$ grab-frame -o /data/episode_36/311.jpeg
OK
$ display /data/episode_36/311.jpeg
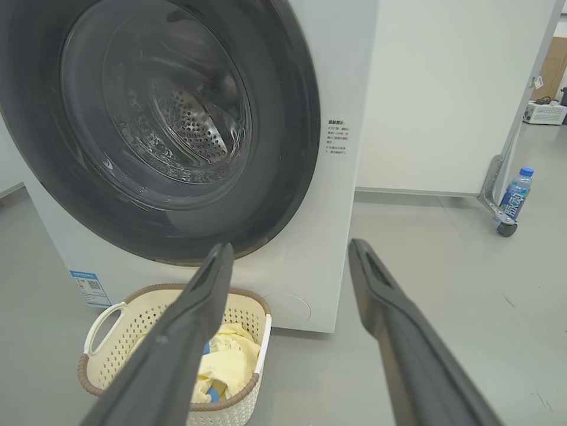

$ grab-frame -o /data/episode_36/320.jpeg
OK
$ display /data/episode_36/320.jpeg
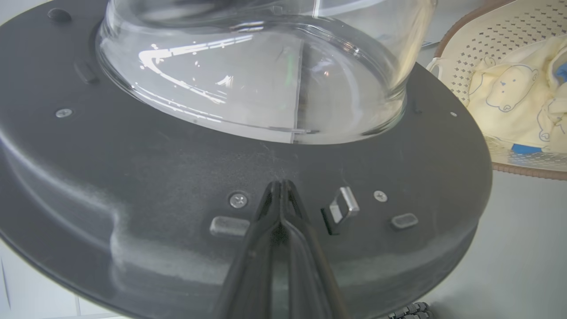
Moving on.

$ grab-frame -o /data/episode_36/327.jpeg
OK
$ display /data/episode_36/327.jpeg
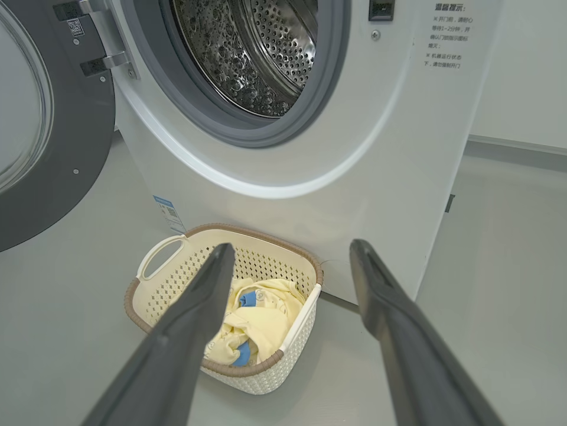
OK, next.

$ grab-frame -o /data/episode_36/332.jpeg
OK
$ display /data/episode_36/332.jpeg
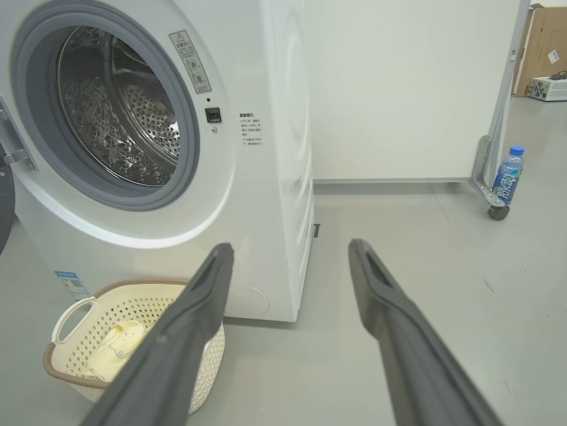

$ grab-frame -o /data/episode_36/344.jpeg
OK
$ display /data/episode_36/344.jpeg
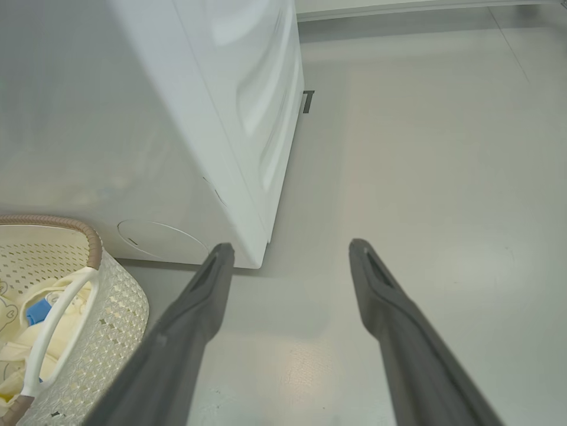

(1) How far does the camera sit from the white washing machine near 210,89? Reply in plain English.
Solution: The white washing machine near 210,89 appears at a camera distance of 23.1 centimetres.
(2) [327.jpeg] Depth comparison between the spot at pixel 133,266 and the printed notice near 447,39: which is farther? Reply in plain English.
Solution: Of the spot at pixel 133,266 and the printed notice near 447,39, the one with the larger depth is the spot at pixel 133,266.
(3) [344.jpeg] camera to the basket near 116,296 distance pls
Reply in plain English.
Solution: The camera sees the basket near 116,296 at a depth of 31.2 centimetres.
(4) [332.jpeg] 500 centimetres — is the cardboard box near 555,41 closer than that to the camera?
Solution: yep
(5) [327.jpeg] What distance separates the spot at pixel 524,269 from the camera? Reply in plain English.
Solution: The spot at pixel 524,269 lies at roughly 55.3 centimetres from the camera.
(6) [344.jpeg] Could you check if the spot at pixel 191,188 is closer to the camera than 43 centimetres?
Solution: yep
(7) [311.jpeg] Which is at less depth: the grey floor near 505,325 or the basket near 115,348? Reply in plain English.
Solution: Of the grey floor near 505,325 and the basket near 115,348, the lower depth value goes to the basket.
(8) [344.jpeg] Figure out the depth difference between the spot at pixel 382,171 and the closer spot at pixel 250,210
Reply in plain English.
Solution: Relative to the camera, the spot at pixel 382,171 is deeper than the spot at pixel 250,210 by 13.7 centimetres.
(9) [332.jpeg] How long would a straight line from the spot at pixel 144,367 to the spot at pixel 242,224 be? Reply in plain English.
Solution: The distance separating the spot at pixel 144,367 and the spot at pixel 242,224 is roughly 44.3 centimetres.
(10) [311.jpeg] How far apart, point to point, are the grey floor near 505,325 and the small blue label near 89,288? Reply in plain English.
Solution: Going straight from the grey floor near 505,325 to the small blue label near 89,288 covers 93.2 centimetres.
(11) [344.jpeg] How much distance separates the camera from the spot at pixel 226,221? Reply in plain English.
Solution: The camera is separated from the spot at pixel 226,221 by 28.1 centimetres.
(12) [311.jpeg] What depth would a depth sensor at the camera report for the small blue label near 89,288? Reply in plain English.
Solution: The small blue label near 89,288 is at a depth of 64.1 centimetres.
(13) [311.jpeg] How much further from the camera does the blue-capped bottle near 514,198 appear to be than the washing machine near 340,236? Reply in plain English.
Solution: Behind the washing machine near 340,236, at a greater camera distance, sits the blue-capped bottle near 514,198, by 51.1 centimetres.
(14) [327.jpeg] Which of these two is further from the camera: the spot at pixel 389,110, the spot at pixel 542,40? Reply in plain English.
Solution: Of the spot at pixel 389,110 and the spot at pixel 542,40, the one sitting further away is the spot at pixel 542,40.
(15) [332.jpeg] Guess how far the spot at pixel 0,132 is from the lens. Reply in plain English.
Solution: The distance from the camera to the spot at pixel 0,132 is 49.2 centimetres.
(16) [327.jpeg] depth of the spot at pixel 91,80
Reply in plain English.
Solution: Along the camera's viewing axis, the spot at pixel 91,80 is 42.0 centimetres out.
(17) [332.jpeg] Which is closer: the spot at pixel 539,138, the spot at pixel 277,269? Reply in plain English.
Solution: In the depth comparison of the spot at pixel 539,138 and the spot at pixel 277,269, the closer one is the spot at pixel 277,269.
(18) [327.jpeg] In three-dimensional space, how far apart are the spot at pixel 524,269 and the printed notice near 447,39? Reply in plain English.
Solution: The distance of the spot at pixel 524,269 from the printed notice near 447,39 is about 54.0 centimetres.
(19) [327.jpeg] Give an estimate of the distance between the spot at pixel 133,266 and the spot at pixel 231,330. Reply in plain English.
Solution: From the spot at pixel 133,266 to the spot at pixel 231,330 it is 35.3 centimetres.
